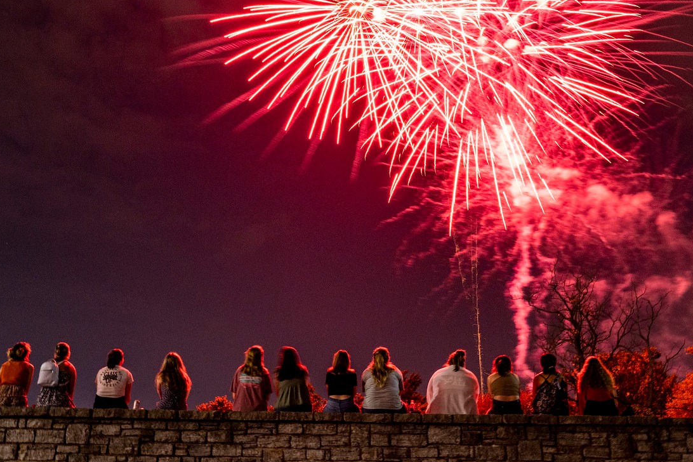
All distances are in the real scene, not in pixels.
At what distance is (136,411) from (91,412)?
1.86 ft

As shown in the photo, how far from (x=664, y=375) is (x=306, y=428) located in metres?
25.6

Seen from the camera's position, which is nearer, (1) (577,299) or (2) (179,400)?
(2) (179,400)

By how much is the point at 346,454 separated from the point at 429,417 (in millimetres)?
1161

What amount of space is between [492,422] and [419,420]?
948 millimetres

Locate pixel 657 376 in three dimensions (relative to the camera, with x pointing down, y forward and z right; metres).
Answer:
(5.60, 31.75, 11.88)

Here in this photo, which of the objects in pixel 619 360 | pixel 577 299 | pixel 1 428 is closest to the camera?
pixel 1 428

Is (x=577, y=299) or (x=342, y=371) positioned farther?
(x=577, y=299)

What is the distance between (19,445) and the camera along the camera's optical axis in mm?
10399

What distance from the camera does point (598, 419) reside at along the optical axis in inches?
422

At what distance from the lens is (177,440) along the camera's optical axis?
1051cm

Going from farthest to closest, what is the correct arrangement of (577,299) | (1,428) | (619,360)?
(619,360) > (577,299) > (1,428)

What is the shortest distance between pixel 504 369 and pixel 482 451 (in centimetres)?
123

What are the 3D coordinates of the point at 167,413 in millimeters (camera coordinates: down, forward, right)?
(2348, 10620, -2296)

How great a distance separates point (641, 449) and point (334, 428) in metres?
3.96

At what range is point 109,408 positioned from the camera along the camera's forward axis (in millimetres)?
10652

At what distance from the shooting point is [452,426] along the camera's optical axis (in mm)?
10704

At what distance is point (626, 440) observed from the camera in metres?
10.7

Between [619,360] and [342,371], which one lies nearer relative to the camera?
[342,371]

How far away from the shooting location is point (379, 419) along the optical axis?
10651mm

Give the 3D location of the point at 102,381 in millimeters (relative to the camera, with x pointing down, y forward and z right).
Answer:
(1980, 10885, -3201)

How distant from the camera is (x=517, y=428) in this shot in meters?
10.7

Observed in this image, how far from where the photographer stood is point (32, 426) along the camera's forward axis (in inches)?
413
